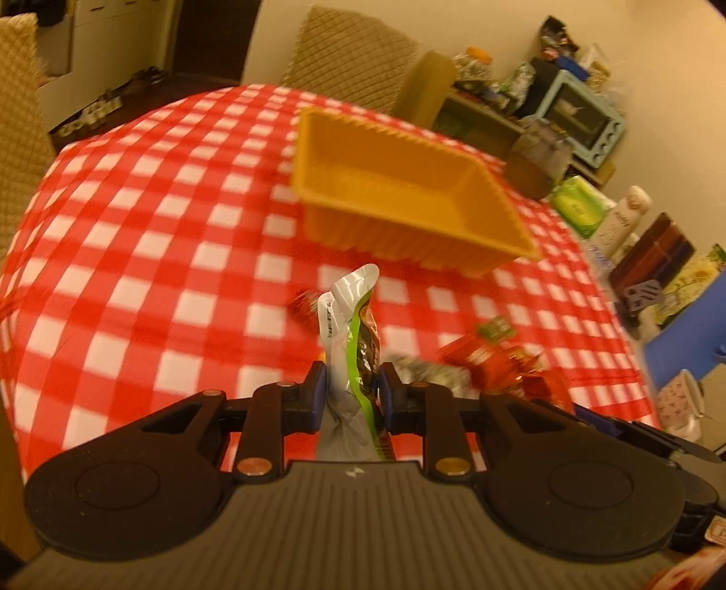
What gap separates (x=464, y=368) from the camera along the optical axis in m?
0.262

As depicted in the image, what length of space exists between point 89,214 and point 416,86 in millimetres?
1362

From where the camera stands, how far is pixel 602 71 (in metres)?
0.913

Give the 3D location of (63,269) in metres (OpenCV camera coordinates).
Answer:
(-0.241, -0.014, 0.203)

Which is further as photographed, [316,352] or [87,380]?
[316,352]

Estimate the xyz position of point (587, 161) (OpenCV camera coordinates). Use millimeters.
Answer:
(1067, -571, 1195)

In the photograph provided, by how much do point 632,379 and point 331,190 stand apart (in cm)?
51.1

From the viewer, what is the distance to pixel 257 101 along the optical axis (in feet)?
1.718

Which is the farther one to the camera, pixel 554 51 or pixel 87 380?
pixel 554 51

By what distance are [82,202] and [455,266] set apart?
408mm

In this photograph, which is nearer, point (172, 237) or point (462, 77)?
point (172, 237)

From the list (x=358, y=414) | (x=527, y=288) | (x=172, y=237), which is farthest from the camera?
(x=527, y=288)

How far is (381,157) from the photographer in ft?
1.426

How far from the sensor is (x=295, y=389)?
10.4cm

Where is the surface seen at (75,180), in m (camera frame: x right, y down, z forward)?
(-0.313, -0.119, 0.270)

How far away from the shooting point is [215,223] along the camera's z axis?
297mm

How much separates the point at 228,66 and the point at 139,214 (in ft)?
9.905

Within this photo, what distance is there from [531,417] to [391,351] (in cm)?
19.1

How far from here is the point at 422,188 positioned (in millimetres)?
470

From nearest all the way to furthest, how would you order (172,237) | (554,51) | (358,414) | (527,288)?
(358,414), (172,237), (527,288), (554,51)

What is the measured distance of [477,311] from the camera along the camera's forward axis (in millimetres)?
338

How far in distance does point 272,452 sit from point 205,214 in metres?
0.286

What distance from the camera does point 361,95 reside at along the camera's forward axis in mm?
1128
